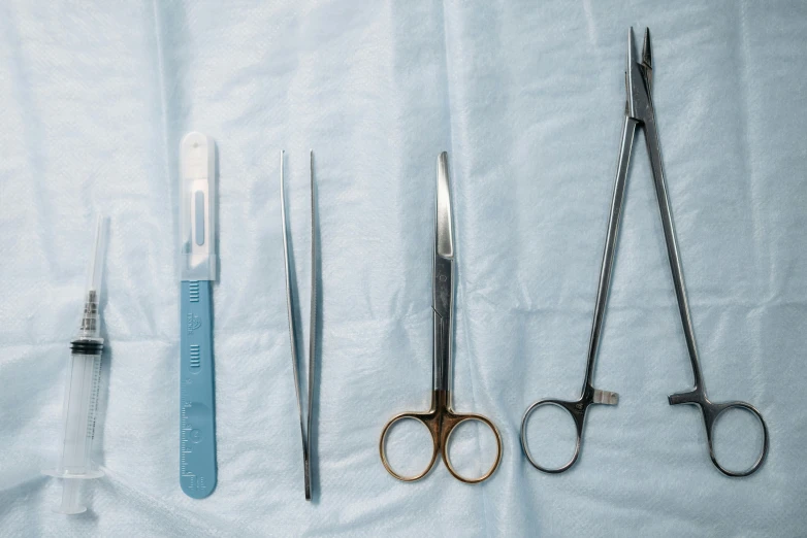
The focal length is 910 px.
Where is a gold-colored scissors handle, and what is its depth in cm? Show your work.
Position in the image: (440, 437)
Edges: (381, 435), (501, 440)
Size in pixels = √((501 - 381)² + (440 - 435)²) = 120 px
True size ≈ 5.0 cm
Depth = focal length · true size / size in pixels = 910 · 5.0 / 120 = 37.9 cm
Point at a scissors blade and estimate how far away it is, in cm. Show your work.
Position in the image: (444, 212)
Edges: (443, 152), (445, 258)
Size in pixels = √((445 - 443)² + (258 - 152)²) = 106 px
True size ≈ 4.5 cm
Depth = focal length · true size / size in pixels = 910 · 4.5 / 106 = 38.6 cm
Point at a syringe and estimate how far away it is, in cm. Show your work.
Position in the image: (82, 389)
Edges: (69, 512), (100, 215)
Size in pixels = √((100 - 69)² + (512 - 215)²) = 299 px
True size ≈ 12.9 cm
Depth = focal length · true size / size in pixels = 910 · 12.9 / 299 = 39.3 cm
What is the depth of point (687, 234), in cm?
39.5
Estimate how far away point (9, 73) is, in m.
0.415
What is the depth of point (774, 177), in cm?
39.5
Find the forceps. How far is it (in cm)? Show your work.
Position in the image: (589, 393)
Edges: (633, 31), (725, 473)
Size in pixels = √((725 - 633)² + (473 - 31)²) = 451 px
True size ≈ 19.1 cm
Depth = focal length · true size / size in pixels = 910 · 19.1 / 451 = 38.5 cm
